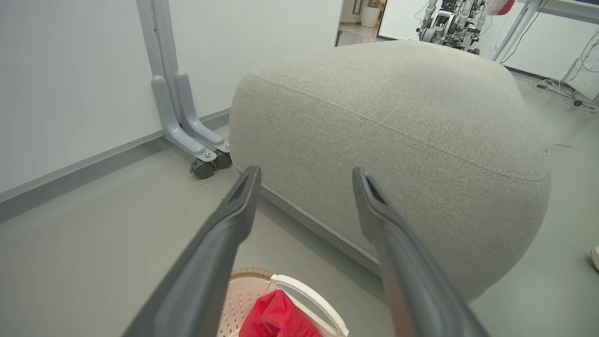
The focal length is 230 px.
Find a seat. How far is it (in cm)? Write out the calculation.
Pixel: (398, 108)
Edges: (230, 108), (548, 200)
Span in pixels = √((548 - 230)² + (200 - 108)²) = 331 px
Actual span ≈ 51.9 cm
Distance = focal length × actual span / span in pixels = 230 × 51.9 / 331 = 36.1 cm
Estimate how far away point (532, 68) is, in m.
3.038
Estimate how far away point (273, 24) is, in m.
0.875
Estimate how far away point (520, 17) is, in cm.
271.7
